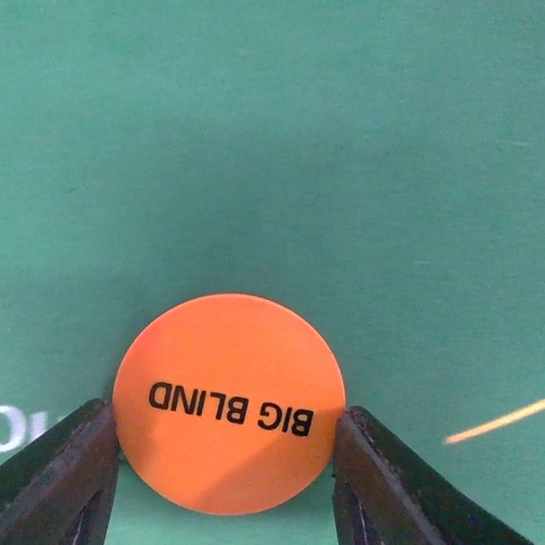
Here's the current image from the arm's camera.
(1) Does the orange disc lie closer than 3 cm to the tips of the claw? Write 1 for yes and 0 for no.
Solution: 1
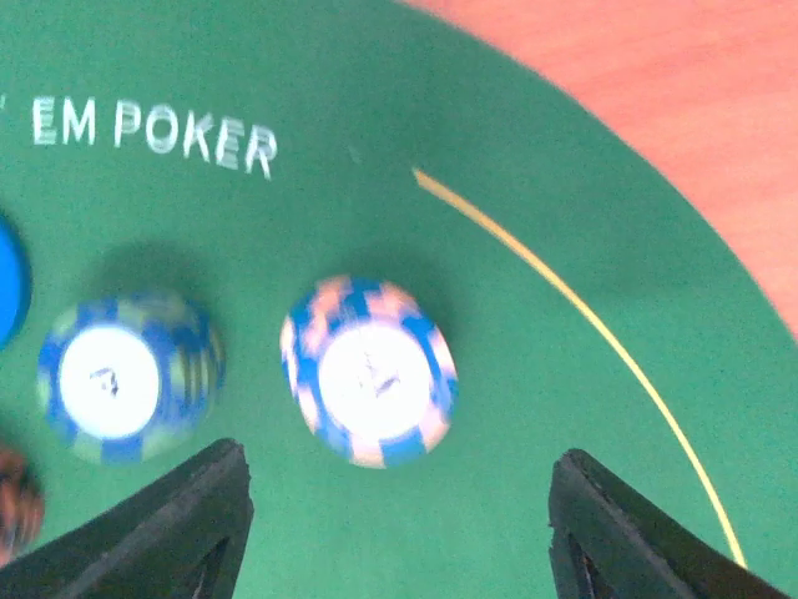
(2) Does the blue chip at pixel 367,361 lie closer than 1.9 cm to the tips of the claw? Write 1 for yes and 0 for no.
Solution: 0
